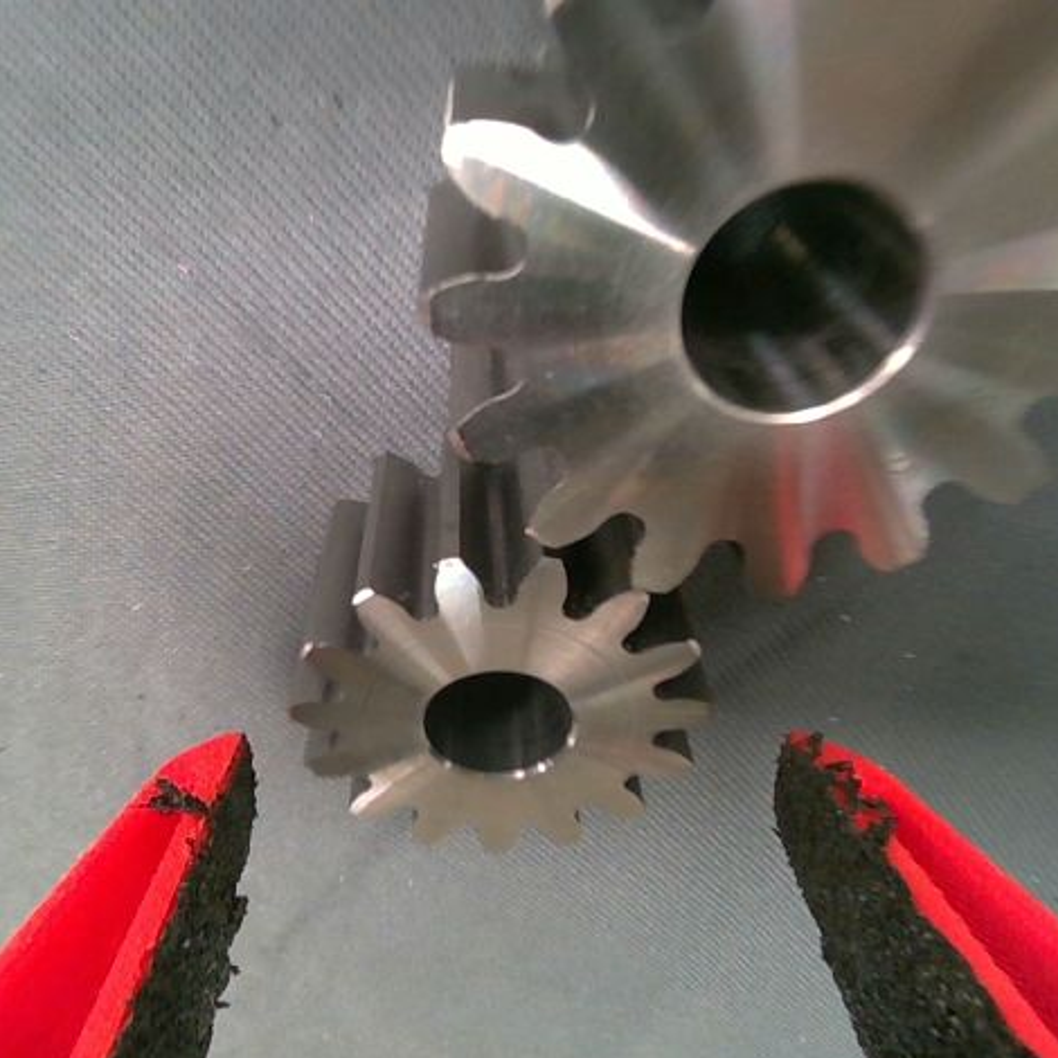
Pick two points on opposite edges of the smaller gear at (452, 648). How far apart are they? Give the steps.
Actual size: about 3.7 cm
Opposite edges: (312, 622), (704, 695)
Size in pixels = sqrt((704 - 312)^2 + (695 - 622)^2) = 399 px
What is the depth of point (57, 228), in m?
0.09
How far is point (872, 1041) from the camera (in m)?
0.07
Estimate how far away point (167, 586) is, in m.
0.11
